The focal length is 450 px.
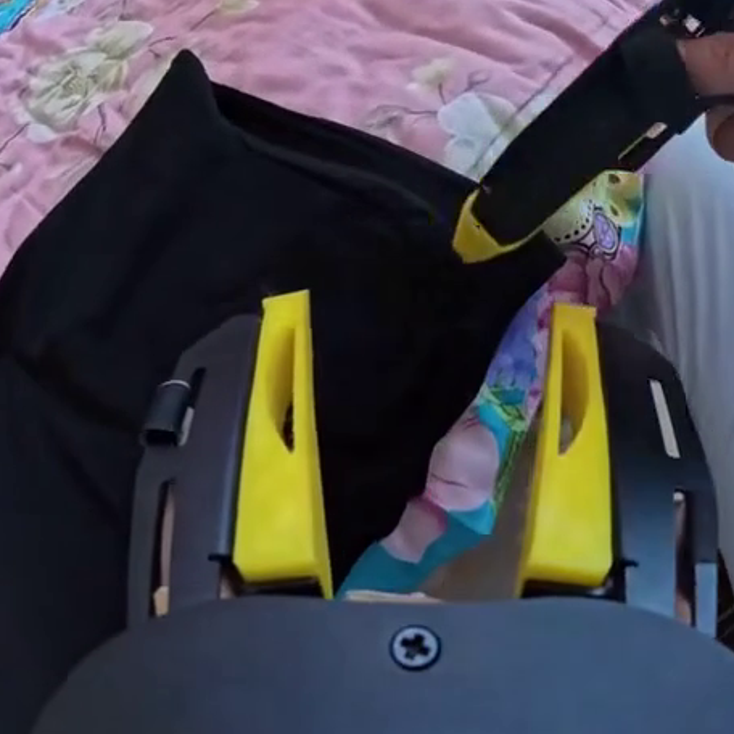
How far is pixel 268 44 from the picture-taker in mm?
348

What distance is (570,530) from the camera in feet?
0.220

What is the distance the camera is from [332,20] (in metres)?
0.348

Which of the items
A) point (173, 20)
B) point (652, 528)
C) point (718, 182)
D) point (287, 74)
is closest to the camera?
point (652, 528)

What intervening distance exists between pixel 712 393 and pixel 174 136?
1.452ft

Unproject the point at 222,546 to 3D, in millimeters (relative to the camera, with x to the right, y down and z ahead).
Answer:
(-24, 30, 71)

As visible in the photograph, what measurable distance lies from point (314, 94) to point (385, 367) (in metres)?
0.229

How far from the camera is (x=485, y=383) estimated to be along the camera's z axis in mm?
296

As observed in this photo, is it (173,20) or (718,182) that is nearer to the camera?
(718,182)

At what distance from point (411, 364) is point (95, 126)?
15.62 inches

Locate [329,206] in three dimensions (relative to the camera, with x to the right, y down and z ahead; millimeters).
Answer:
(-26, -100, 275)

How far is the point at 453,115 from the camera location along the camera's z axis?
292mm

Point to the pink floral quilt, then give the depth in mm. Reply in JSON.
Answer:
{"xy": [332, 4], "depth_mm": 357}

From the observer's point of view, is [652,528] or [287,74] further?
[287,74]

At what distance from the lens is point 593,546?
64 millimetres

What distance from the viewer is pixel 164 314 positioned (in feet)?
0.902

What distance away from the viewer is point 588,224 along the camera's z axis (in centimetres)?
29.6
